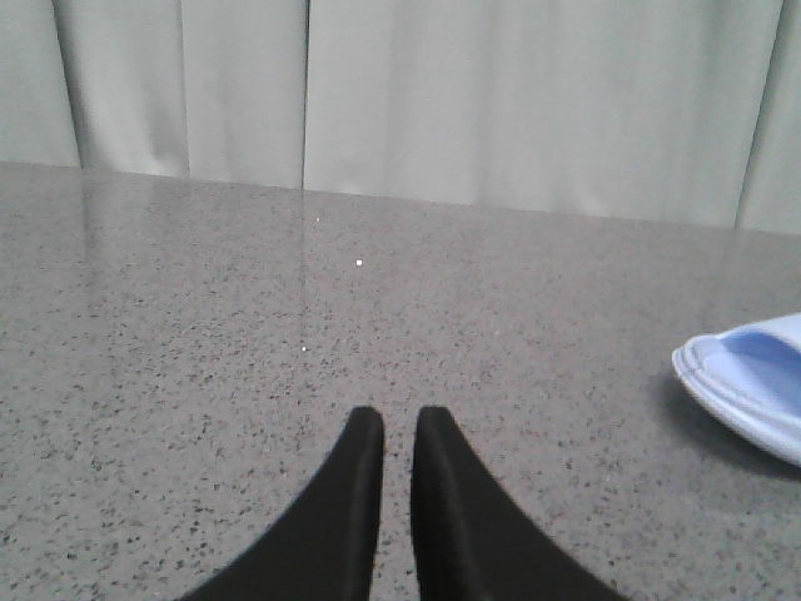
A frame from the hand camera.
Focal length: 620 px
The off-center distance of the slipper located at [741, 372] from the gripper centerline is seventeen centimetres right.
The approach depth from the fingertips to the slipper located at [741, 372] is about seventeen centimetres.
